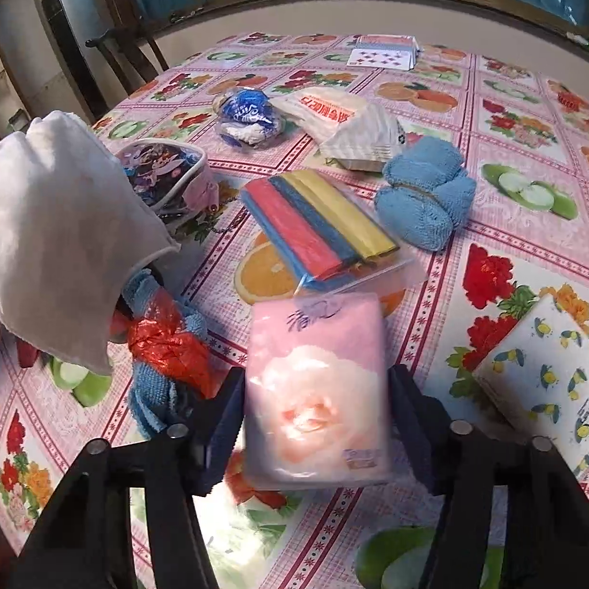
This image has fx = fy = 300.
Which is the more distant of the blue towel and the lemon-print tissue pack at (548, 379)?
Answer: the blue towel
What's the grasp width for the pink tissue pack at (316, 388)?
Answer: approx. 5.3 cm
